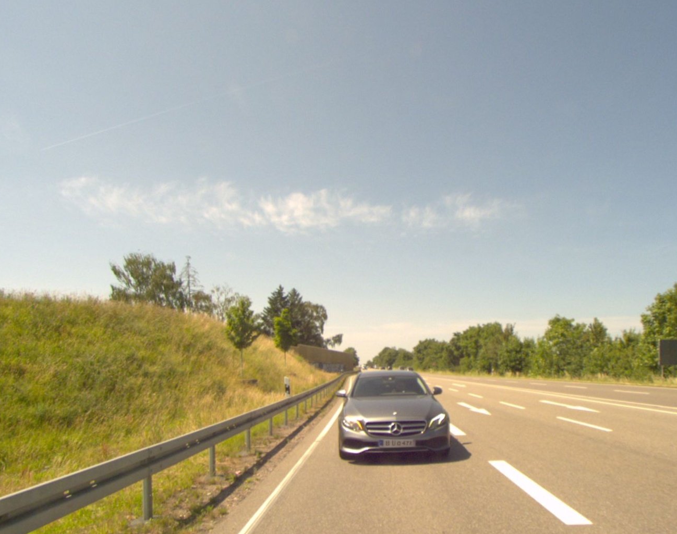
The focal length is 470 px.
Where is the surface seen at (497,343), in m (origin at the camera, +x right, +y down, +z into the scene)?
(24.14, 11.39, 68.98)

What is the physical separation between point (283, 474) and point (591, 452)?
5602mm

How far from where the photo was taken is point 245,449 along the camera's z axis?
9.38 metres

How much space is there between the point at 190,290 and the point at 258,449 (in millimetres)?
68302

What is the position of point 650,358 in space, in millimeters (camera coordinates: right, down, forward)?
(22896, 6560, 32449)

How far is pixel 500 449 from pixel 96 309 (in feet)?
75.4

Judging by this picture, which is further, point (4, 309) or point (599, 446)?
point (4, 309)

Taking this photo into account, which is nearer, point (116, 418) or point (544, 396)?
point (116, 418)

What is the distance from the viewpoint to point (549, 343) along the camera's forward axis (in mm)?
51904

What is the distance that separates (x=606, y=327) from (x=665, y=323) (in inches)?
582

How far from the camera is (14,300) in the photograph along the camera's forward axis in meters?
23.3

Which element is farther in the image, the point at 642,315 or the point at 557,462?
the point at 642,315

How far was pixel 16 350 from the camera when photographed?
765 inches

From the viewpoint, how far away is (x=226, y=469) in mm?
7881

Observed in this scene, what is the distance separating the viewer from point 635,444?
8.48 metres

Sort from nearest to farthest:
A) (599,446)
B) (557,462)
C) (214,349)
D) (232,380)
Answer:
1. (557,462)
2. (599,446)
3. (232,380)
4. (214,349)

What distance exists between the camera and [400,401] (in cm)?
863

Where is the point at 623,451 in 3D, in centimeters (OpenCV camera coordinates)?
(524, 333, 780)

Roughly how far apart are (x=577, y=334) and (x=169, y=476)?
1932 inches

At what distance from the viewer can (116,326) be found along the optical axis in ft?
82.9

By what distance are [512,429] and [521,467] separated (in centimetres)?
470

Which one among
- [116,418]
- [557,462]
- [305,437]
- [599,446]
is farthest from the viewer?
[116,418]

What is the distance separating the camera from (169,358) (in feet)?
79.1
